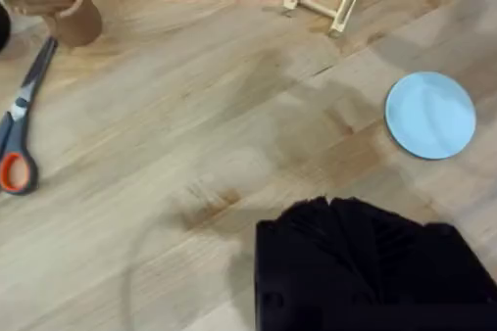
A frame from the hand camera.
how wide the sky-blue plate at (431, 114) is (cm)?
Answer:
My estimate is 11.7 cm.
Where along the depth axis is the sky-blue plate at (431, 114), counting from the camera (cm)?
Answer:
Somewhere near 45.0 cm.
